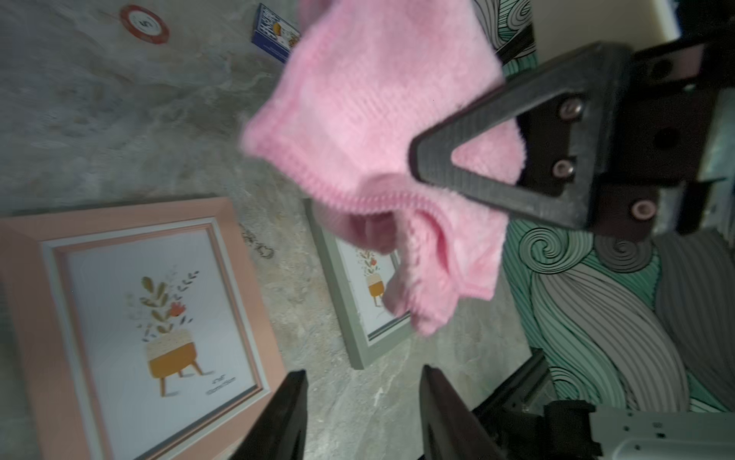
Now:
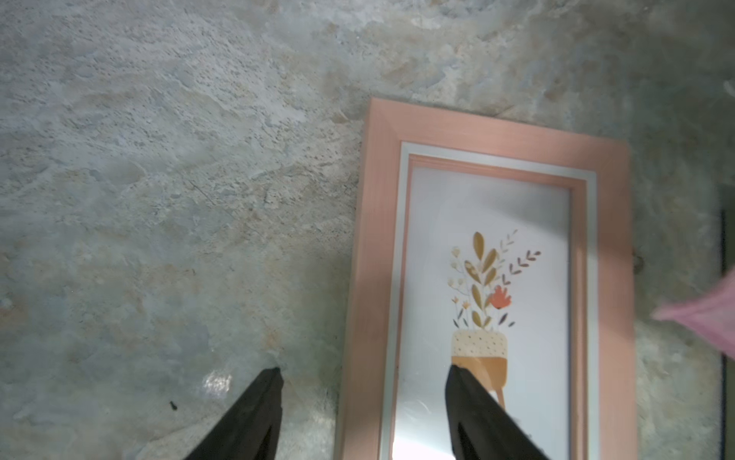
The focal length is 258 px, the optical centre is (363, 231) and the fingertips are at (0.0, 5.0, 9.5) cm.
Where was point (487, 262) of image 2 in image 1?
[159, 292]
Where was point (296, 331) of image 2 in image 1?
out of view
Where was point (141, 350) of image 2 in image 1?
out of view
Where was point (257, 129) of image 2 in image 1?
out of view
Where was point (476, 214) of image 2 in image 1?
[138, 265]
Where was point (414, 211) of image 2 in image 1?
[77, 282]
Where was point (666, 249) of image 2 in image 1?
[284, 239]
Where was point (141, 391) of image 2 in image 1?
out of view
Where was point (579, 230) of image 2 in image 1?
[217, 250]
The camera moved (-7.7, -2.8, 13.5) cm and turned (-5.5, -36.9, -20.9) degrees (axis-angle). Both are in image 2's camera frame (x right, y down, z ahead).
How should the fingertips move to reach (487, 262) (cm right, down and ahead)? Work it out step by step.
In image 1: (159, 292)
Lens distortion: small
With the camera's turn undone = (159, 292) rotated by (5.5, 36.9, 20.9) degrees = (352, 223)
Shift in x = 352 - 487 = -135 px
Pixels from centre = 352 - 363 = -11 px
Depth = (focal length * move right - pixels from centre * move ahead) / shift = (258 * (-7.7) - (-11) * 13.5) / (-135) = (-1986.6 - (-148.5)) / (-135) = -1838.1 / (-135) = 13.6 cm
Right of the camera = (x - centre x) * depth / focal length = (487 - 363) * 13.6 / 258 = 6.5 cm
Down from the camera = (y - centre y) * depth / focal length = (262 - 231) * 13.6 / 258 = 1.6 cm
Offset = (right, down, depth) - fingertips = (6.5, 1.6, 13.6) - (0.0, 5.0, 9.5) = (6.5, -3.4, 4.1) cm
Would closing now pinch that exact spot? no
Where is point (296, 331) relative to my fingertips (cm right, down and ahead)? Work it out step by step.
In image 1: out of view, so can't triangulate
Estimated depth ≈ 12.8 cm
Right of the camera ≈ -3.4 cm
Down from the camera ≈ 4.6 cm
Offset = (right, down, depth) - fingertips = (-3.4, 4.6, 12.8) - (0.0, 5.0, 9.5) = (-3.4, -0.4, 3.3) cm
Would closing now pinch that exact spot? no
